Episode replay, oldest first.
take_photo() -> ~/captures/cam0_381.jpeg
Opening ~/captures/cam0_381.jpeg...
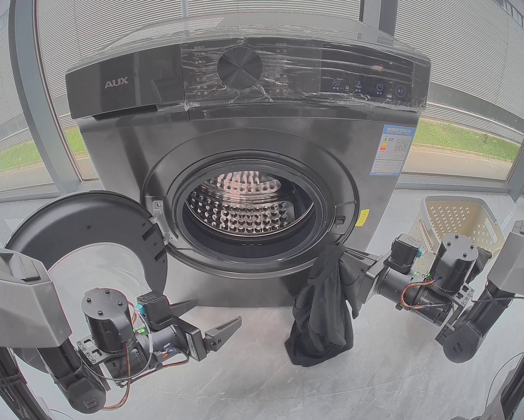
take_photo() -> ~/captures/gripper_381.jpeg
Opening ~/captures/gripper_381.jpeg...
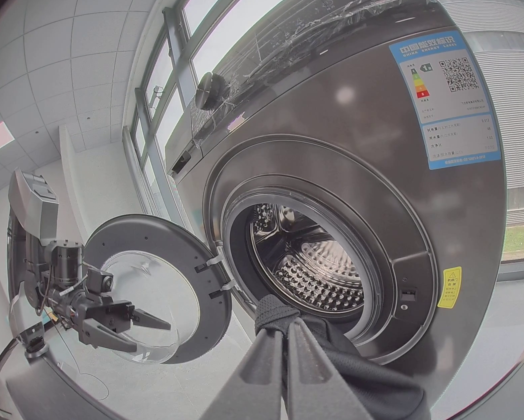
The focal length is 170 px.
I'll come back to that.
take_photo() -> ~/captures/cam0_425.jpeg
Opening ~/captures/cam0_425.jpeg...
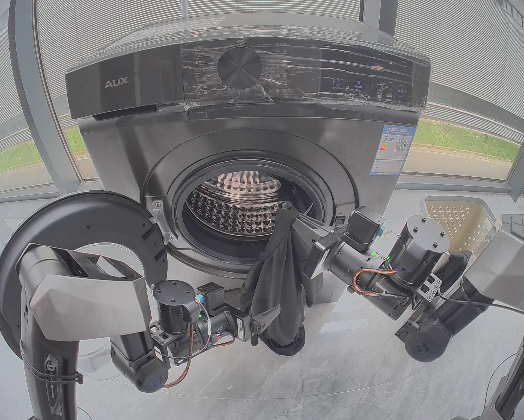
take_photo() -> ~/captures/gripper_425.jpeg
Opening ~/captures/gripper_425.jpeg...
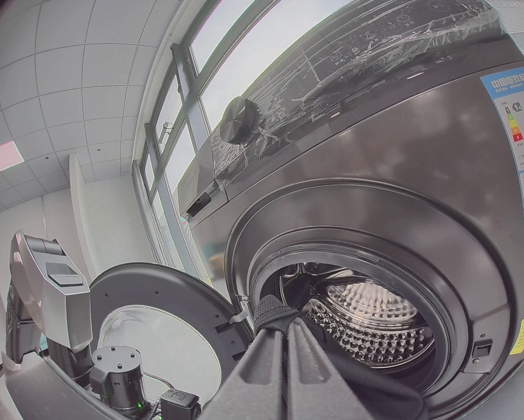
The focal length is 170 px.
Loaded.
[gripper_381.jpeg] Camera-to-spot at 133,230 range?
36.4 centimeters
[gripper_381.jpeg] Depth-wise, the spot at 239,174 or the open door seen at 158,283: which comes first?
The spot at 239,174
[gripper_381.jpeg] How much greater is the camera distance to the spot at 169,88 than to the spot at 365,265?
147.7 centimeters
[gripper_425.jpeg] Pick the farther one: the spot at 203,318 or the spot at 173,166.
The spot at 173,166
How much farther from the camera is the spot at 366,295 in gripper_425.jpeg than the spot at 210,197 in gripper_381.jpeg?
6.5 centimeters
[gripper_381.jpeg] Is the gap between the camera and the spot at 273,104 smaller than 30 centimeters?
Yep
